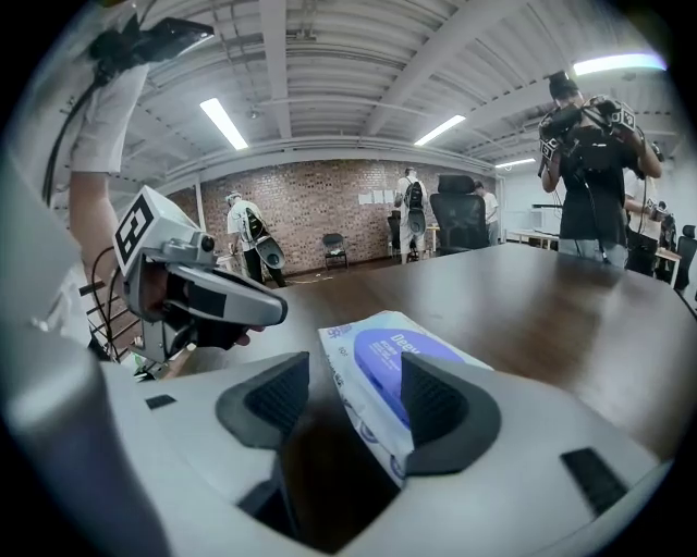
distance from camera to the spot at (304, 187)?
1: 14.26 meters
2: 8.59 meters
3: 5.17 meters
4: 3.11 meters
4
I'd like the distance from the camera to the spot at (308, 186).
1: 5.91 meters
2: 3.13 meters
2
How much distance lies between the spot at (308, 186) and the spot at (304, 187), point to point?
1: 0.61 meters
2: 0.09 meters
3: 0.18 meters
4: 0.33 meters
2
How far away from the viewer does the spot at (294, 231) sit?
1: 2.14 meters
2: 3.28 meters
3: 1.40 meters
2
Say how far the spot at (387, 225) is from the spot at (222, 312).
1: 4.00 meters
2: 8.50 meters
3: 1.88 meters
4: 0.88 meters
1
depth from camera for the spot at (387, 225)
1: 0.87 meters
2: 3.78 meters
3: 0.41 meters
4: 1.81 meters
2
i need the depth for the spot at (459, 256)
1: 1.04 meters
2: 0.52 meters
2
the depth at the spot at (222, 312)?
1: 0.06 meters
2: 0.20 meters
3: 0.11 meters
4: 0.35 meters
3
